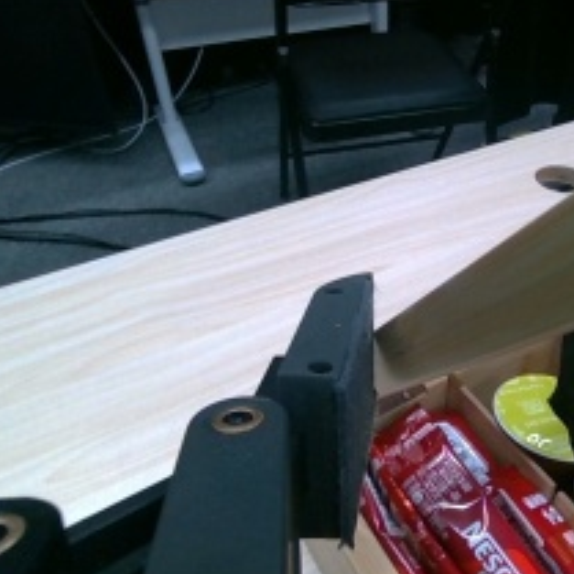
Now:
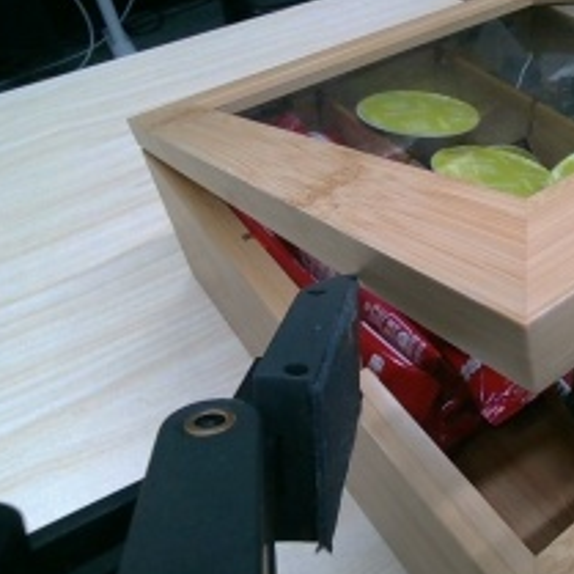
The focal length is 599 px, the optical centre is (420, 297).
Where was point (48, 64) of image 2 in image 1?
[99, 136]
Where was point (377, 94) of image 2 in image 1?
[511, 383]
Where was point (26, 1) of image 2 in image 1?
[90, 82]
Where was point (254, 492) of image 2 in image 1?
on the gripper
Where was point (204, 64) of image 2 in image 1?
[294, 243]
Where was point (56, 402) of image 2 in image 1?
out of view
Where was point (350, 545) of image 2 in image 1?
out of view
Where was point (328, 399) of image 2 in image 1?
on the gripper
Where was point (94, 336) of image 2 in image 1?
out of view
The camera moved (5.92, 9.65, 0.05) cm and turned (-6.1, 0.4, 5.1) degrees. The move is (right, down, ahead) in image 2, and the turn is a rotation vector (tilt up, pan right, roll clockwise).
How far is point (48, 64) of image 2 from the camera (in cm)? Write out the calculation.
Match in image 1: (99, 136)
Lens distortion: small
Corrected for the turn = (99, 136) rotated by (6.1, -0.4, -5.1) degrees = (67, 96)
Parallax in y = 96 - 64 = 32 px
Pixels from centre = 96 - 297 = -201 px
Depth = (focal length × move down - pixels from centre × move ahead) / parallax = (599 × 9.65 - (-201) × 0.05) / 32 = (5780.35 - (-10.05)) / 32 = 5790.4 / 32 = 180.9 cm
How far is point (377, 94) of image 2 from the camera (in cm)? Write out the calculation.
Match in image 1: (511, 383)
Lens distortion: small
Corrected for the turn = (511, 383) rotated by (6.1, -0.4, -5.1) degrees = (510, 311)
Parallax in y = 311 - 94 = 217 px
Pixels from centre = 311 - 297 = 14 px
Depth = (focal length × move down - pixels from centre × move ahead) / parallax = (599 × 9.65 - 14 × 0.05) / 217 = (5780.35 - 0.7) / 217 = 5779.65 / 217 = 26.6 cm
